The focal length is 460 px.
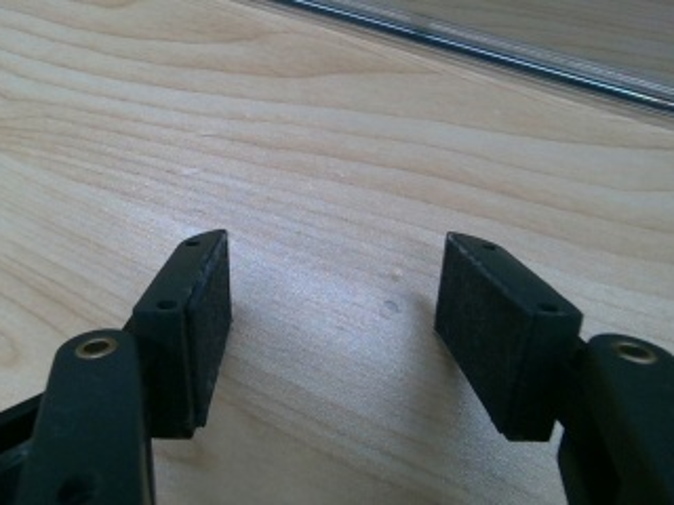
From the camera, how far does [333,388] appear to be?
10.0 cm

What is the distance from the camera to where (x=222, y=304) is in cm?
8.5

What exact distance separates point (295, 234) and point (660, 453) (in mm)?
86

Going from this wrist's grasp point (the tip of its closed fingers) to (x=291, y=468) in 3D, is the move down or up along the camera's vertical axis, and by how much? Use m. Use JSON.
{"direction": "down", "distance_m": 0.037}

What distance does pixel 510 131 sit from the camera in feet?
0.469

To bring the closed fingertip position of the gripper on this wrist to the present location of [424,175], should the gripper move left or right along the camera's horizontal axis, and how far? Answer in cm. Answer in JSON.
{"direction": "right", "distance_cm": 2.5}

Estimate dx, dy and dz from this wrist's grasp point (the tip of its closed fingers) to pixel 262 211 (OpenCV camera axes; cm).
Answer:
(-1.9, -1.7, 0.9)

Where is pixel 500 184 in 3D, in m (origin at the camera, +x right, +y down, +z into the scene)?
(0.045, -0.019, 0.132)

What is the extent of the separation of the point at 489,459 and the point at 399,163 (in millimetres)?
79

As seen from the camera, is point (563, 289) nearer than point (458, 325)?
No

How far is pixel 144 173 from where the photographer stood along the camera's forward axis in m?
0.125

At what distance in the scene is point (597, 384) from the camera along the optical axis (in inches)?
2.49

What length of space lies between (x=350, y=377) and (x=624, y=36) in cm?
15.8

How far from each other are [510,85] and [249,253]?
0.103 meters

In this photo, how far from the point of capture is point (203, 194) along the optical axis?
0.123 m

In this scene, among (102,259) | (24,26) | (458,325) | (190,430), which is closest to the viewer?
(190,430)

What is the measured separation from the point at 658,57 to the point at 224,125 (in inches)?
5.86

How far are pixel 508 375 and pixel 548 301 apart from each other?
1.3cm

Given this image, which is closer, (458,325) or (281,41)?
(458,325)

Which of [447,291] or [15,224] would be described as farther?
[15,224]

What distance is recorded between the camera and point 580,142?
0.143 meters

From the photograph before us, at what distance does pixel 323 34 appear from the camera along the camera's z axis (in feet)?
0.528

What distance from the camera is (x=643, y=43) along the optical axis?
168 millimetres

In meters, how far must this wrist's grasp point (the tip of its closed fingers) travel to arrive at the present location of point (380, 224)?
0.021

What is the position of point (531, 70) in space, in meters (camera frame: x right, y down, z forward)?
(0.065, -0.061, 0.158)

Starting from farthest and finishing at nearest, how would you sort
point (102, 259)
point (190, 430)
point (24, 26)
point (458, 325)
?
point (24, 26), point (102, 259), point (458, 325), point (190, 430)

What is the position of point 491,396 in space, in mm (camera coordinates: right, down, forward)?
(25, 23, 77)
